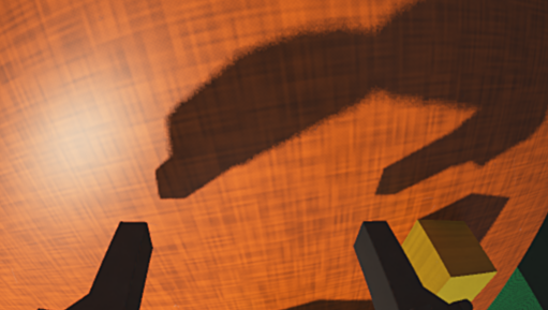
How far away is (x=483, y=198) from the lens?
133 millimetres

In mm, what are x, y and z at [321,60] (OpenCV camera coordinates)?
(14, -28, 90)

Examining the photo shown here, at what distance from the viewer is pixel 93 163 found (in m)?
0.095

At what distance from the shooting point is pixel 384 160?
0.112 meters

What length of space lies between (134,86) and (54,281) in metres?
0.119

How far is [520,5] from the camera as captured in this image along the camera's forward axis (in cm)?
8.5

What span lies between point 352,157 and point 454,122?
0.044 metres

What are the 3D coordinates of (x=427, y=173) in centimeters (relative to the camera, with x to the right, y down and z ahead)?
(6.3, 0.6, 11.8)

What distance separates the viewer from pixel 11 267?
0.378ft

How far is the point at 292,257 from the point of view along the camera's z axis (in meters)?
0.133

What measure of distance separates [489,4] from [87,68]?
5.27 inches

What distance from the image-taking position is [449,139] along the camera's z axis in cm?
11.1

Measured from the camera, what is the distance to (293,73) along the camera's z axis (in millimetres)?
91
